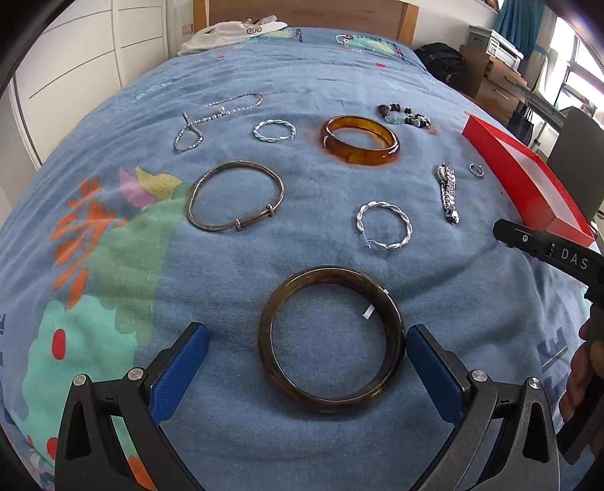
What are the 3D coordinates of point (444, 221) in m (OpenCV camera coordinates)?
(0.103, -0.026, 0.152)

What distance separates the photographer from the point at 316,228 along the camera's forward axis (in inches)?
5.60

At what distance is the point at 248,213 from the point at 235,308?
2.53 inches

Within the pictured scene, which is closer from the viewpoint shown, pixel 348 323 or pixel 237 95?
pixel 348 323

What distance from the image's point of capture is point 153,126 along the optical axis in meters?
0.20

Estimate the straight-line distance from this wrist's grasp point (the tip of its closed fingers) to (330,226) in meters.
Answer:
0.06

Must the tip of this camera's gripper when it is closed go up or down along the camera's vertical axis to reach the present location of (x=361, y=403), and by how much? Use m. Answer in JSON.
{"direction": "down", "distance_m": 0.031}

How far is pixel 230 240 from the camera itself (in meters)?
0.13

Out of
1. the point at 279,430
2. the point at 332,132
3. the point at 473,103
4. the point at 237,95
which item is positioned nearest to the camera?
the point at 279,430

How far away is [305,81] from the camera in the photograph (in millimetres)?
296

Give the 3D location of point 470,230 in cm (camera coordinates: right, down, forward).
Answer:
(12.9, -2.1, 14.9)

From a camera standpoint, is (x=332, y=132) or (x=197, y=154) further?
(x=332, y=132)

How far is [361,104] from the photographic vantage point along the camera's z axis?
0.815ft

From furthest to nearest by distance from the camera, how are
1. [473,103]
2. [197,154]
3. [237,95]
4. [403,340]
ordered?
[473,103] > [237,95] > [197,154] > [403,340]

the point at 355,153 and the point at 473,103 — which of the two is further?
the point at 473,103

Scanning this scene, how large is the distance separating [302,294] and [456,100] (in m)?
0.72

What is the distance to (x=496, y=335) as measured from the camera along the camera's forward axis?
10.6 cm

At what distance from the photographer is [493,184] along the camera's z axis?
7.35 inches

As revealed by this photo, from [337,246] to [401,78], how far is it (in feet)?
2.04

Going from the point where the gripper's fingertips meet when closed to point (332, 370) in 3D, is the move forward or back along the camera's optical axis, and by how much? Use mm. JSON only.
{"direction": "back", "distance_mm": 31}

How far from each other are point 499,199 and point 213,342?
0.27 m

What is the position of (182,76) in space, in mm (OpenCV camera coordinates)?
(-295, -426, 365)

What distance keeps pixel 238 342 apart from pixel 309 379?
0.123 feet

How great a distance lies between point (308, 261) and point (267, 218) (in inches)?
1.58

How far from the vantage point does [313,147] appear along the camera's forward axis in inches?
7.38

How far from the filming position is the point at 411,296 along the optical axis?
12.2 centimetres

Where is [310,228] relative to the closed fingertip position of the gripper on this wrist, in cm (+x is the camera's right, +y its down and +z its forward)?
(0.3, -5.2, 1.1)
